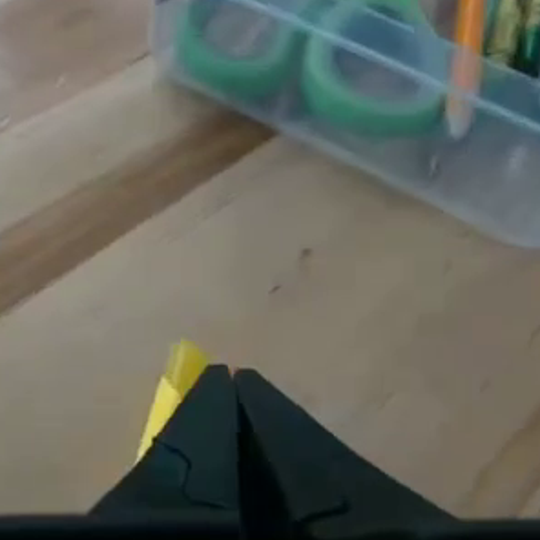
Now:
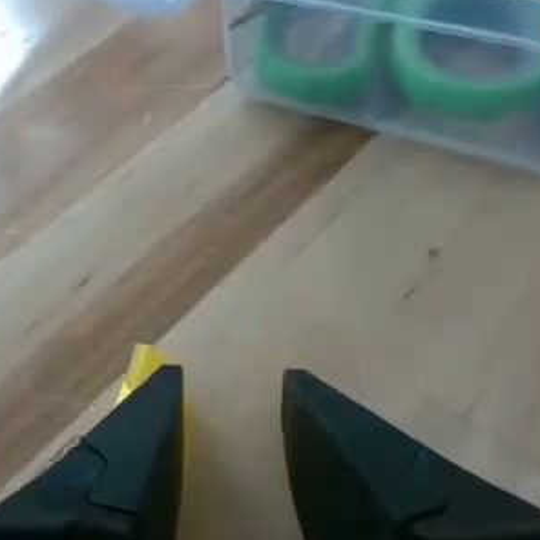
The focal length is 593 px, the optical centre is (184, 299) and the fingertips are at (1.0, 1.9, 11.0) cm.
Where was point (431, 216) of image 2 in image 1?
[314, 218]
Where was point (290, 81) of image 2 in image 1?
[208, 68]
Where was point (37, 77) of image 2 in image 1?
out of view
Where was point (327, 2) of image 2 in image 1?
[252, 1]
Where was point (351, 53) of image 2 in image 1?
[267, 54]
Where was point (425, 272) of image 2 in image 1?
[297, 270]
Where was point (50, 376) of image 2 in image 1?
out of view
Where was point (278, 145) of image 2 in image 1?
[185, 126]
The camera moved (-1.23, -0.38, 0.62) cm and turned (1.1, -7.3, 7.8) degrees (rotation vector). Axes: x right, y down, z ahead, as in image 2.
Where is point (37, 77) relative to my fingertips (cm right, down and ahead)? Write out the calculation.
Match in image 1: out of view, so can't triangulate
Depth by eye: about 16.8 cm
Right of the camera = (x - centre x) * depth / focal length = (37 - 184) * 16.8 / 593 = -4.2 cm
Down from the camera = (y - centre y) * depth / focal length = (77 - 299) * 16.8 / 593 = -6.3 cm
Offset = (right, down, depth) - fingertips = (-4.2, -6.3, 16.8) - (1.0, 1.9, 11.0) = (-5.2, -8.2, 5.8) cm
Would the fingertips close on that exact spot? no
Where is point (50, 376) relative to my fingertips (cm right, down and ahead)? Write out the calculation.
Match in image 1: out of view, so can't triangulate
Depth by eye: about 11.9 cm
Right of the camera = (x - centre x) * depth / focal length = (50 - 184) * 11.9 / 593 = -2.7 cm
Down from the camera = (y - centre y) * depth / focal length = (376 - 299) * 11.9 / 593 = 1.5 cm
Offset = (right, down, depth) - fingertips = (-2.7, 1.5, 11.9) - (1.0, 1.9, 11.0) = (-3.7, -0.4, 0.9) cm
Would the fingertips close on that exact spot? maybe
